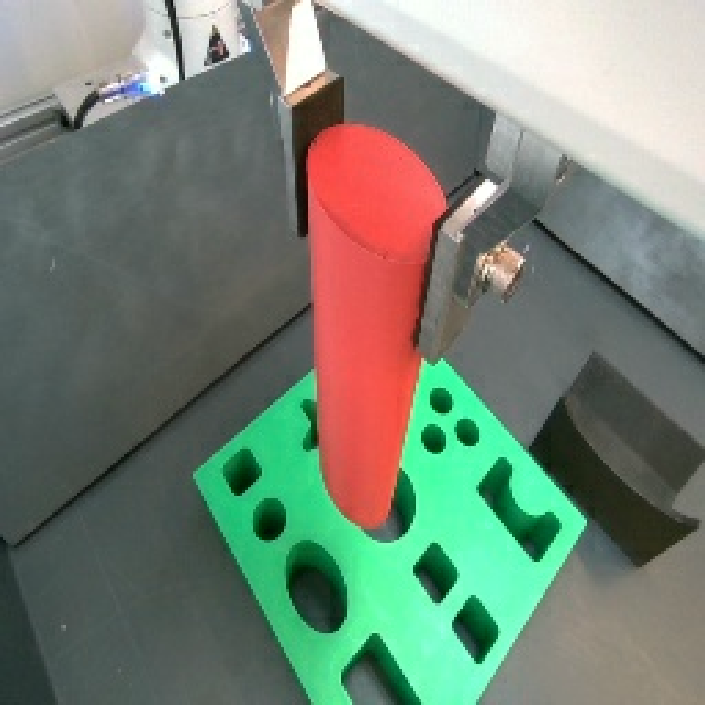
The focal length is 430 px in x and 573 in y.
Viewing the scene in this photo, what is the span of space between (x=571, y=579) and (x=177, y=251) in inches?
16.72

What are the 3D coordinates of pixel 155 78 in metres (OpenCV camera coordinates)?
(-0.286, -0.316, 0.649)

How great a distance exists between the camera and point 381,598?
1.035 ft

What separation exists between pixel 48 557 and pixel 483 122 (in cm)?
64.3

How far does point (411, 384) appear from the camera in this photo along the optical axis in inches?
6.75

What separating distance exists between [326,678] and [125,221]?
1.071ft

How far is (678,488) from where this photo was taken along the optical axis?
1.343 feet

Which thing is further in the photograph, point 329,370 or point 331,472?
point 331,472

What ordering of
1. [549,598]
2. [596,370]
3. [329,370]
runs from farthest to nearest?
[596,370] > [549,598] > [329,370]

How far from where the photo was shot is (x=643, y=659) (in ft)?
1.151

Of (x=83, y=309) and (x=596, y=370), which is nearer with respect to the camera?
(x=83, y=309)

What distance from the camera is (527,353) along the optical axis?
1.609 feet

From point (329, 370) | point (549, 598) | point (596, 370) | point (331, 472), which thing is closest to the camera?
point (329, 370)

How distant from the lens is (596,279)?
21.82 inches

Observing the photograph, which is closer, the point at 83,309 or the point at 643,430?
the point at 83,309

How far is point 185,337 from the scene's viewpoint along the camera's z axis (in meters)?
0.425

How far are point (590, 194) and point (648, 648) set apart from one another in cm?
38.2

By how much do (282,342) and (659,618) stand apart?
0.400m

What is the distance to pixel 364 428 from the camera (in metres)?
0.182

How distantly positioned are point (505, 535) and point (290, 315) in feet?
0.920

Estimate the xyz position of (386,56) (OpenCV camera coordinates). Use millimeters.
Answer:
(48, -255, 486)

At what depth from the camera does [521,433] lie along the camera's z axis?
44.3 cm

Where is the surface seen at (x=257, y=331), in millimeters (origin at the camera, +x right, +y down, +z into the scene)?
(-94, -19, 470)
